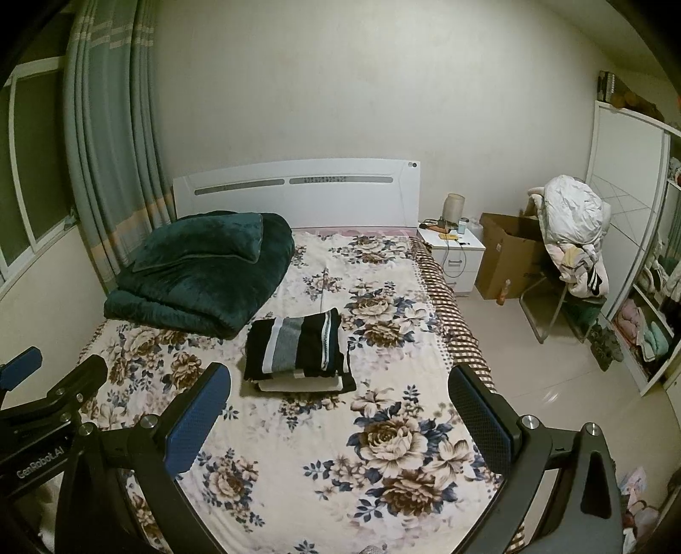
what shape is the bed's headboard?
a long, wide rectangle
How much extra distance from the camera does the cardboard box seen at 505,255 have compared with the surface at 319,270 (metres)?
0.25
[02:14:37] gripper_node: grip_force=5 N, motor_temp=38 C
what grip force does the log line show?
the log shows a grip force of 5 N.
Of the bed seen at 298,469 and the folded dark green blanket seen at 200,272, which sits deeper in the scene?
folded dark green blanket
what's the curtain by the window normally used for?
blocking light and giving privacy
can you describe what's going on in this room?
it's a bedroom with a big bed covered in a floral sheet, with a dark green blanket and a folded striped pile on top. to the right there's a white nightstand, a cardboard box, a chair heaped with bedding and clothes, and a white wardrobe. two black gripper arms reach in from the bottom of the view.
